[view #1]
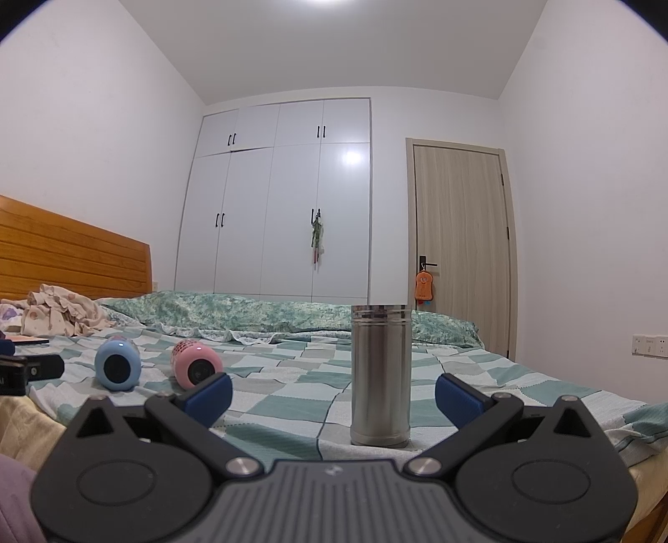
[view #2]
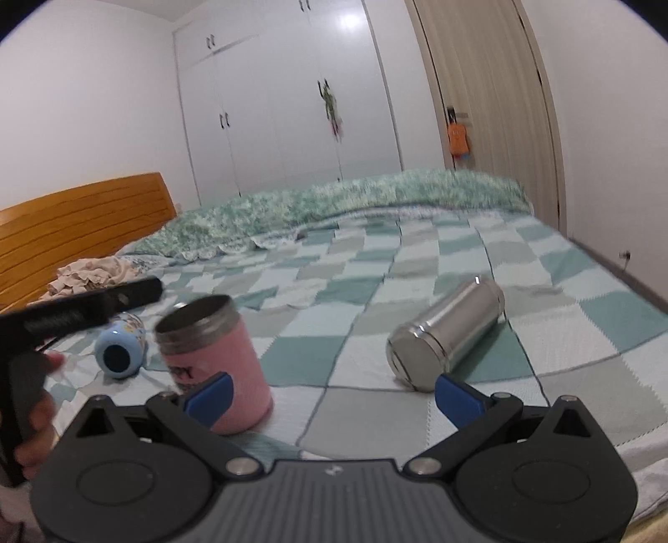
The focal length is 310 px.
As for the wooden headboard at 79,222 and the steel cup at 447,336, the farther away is the wooden headboard.
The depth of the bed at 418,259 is 0.63 m.
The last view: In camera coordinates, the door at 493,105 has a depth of 1.66 m.
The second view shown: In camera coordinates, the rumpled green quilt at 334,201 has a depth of 1.08 m.
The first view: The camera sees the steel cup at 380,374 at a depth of 0.29 m.
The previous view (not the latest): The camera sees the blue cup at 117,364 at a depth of 0.39 m.
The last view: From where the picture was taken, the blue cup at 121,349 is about 0.38 m away.
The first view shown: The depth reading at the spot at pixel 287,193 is 2.53 m.
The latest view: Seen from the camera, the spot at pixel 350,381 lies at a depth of 0.31 m.
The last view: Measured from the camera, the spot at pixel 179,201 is 2.27 m away.
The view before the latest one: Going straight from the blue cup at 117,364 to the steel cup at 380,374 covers 0.39 m.
